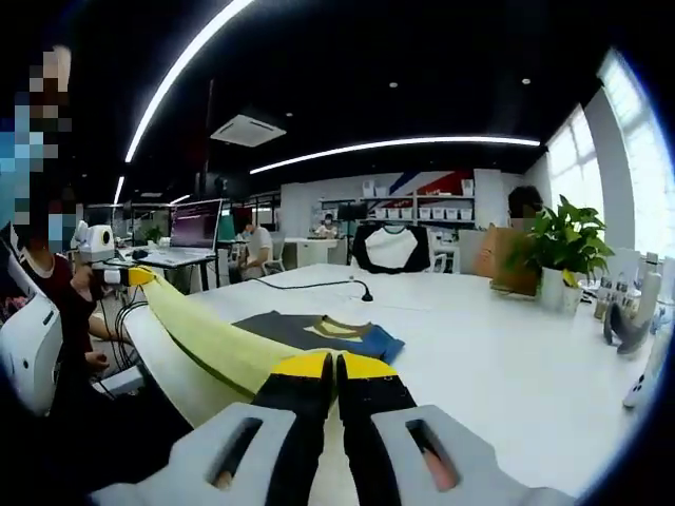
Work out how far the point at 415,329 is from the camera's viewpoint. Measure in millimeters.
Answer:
Approximately 463 mm.
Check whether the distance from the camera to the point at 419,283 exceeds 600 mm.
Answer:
Yes.
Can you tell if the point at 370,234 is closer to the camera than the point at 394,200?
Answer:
Yes.
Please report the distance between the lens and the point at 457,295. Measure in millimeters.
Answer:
Approximately 693 mm.
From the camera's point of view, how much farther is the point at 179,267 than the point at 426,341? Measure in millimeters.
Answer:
Approximately 252 mm.
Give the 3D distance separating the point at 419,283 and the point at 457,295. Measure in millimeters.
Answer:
Approximately 226 mm.
